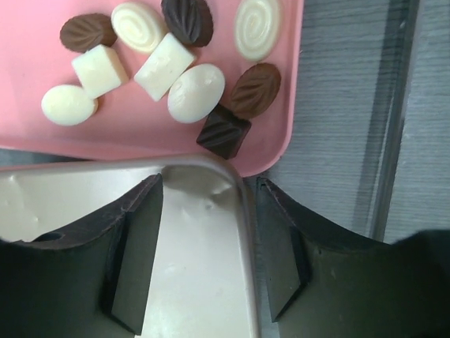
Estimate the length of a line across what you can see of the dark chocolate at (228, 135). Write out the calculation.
Actual span ≈ 2.4 cm
Endpoints: (205, 123), (242, 142)
Span in the image = √((242 - 205)² + (142 - 123)²) = 42 px
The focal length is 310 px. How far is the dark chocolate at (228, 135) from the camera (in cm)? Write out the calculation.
Distance = focal length · actual span / span in the image = 310 · 2.4 / 42 = 17.7 cm
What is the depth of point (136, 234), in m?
0.100
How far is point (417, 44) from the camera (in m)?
0.157
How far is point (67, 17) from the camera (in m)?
0.203
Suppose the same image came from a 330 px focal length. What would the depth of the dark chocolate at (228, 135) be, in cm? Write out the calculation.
Distance = focal length · actual span / span in the image = 330 · 2.4 / 42 = 18.9 cm
